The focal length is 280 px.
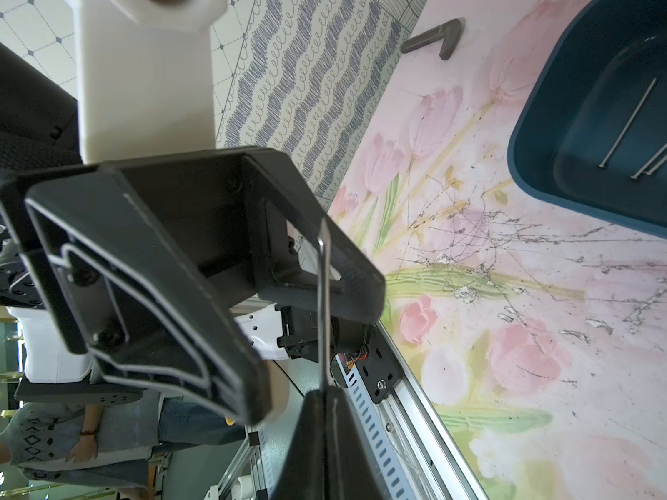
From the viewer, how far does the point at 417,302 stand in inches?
15.81

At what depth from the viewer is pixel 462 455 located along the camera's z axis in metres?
0.323

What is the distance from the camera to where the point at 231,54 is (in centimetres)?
44.6

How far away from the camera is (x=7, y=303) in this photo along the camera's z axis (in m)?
0.178

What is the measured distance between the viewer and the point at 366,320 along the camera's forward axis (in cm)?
9.6

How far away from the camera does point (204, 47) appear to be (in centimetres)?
10.1

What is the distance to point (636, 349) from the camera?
228 mm

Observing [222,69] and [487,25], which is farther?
[222,69]

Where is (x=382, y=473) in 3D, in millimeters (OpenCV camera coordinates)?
(67, 290, 401)

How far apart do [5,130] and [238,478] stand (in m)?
0.884

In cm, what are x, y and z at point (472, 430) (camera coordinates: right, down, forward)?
(15.2, 18.4, 31.8)

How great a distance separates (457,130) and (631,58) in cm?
16.5

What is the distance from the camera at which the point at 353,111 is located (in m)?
0.581

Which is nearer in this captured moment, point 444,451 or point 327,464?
point 327,464

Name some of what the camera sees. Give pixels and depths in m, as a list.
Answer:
- dark L-shaped bar [437, 37]: 0.429 m

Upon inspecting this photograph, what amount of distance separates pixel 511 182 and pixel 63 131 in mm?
384

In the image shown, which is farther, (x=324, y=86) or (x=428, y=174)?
(x=324, y=86)

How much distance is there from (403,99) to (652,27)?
294mm
